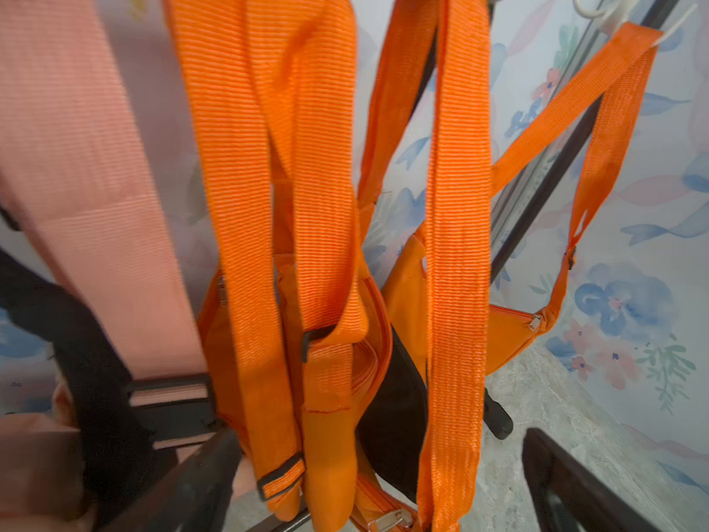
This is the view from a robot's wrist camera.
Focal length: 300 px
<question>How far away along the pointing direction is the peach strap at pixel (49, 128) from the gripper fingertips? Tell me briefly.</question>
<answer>Close to 3.8 cm.</answer>
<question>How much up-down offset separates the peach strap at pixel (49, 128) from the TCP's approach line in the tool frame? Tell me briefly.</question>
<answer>A correction of 8.4 cm up.</answer>
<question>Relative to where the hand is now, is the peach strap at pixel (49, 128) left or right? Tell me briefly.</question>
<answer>Should be left.</answer>
